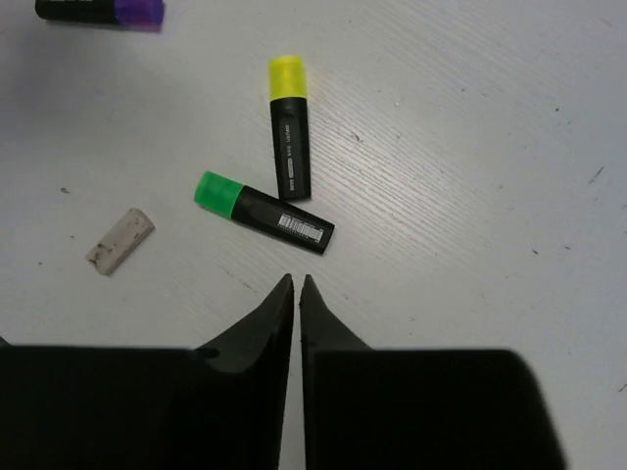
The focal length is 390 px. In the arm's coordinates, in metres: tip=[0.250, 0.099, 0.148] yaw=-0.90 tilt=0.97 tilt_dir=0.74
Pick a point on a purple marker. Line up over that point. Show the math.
Purple marker: at (99, 17)
Going straight down, the gripper lands at: (322, 278)
Error right in the picture ≈ -0.179 m
Error up in the picture ≈ 0.206 m
Picture right, in the arm's axes = (cos(yaw), sin(yaw)) = (cos(-0.90), sin(-0.90)) = (0.622, -0.783)
Picture up, in the arm's axes = (-sin(yaw), cos(yaw)) = (0.783, 0.622)
Move = error right * picture right + error up * picture up = -0.179 * (0.622, -0.783) + 0.206 * (0.783, 0.622) = (0.050, 0.268) m
Target = tip + move = (0.250, 0.099) + (0.050, 0.268) = (0.300, 0.367) m
Distance to move = sqrt(0.050^2 + 0.268^2) = 0.273 m
Lined up before moving (within 0.02 m)? 0.273 >= 0.02, so no
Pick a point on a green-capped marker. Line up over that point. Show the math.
Green-capped marker: at (220, 195)
Going straight down, the gripper lands at: (322, 278)
Error right in the picture ≈ -0.074 m
Error up in the picture ≈ 0.060 m
Picture right, in the arm's axes = (cos(yaw), sin(yaw)) = (cos(-0.90), sin(-0.90)) = (0.622, -0.783)
Picture up, in the arm's axes = (-sin(yaw), cos(yaw)) = (0.783, 0.622)
Move = error right * picture right + error up * picture up = -0.074 * (0.622, -0.783) + 0.060 * (0.783, 0.622) = (0.001, 0.095) m
Target = tip + move = (0.250, 0.099) + (0.001, 0.095) = (0.251, 0.194) m
Distance to move = sqrt(0.001^2 + 0.095^2) = 0.095 m
Lined up before moving (within 0.02 m)? 0.095 >= 0.02, so no
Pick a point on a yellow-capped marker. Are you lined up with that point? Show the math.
Yellow-capped marker: at (288, 88)
Going straight down, the gripper lands at: (322, 278)
Error right in the picture ≈ -0.025 m
Error up in the picture ≈ 0.137 m
Picture right, in the arm's axes = (cos(yaw), sin(yaw)) = (cos(-0.90), sin(-0.90)) = (0.622, -0.783)
Picture up, in the arm's axes = (-sin(yaw), cos(yaw)) = (0.783, 0.622)
Move = error right * picture right + error up * picture up = -0.025 * (0.622, -0.783) + 0.137 * (0.783, 0.622) = (0.092, 0.105) m
Target = tip + move = (0.250, 0.099) + (0.092, 0.105) = (0.342, 0.204) m
Distance to move = sqrt(0.092^2 + 0.105^2) = 0.140 m
Lined up (within 0.02 m)? 0.140 >= 0.02, so no
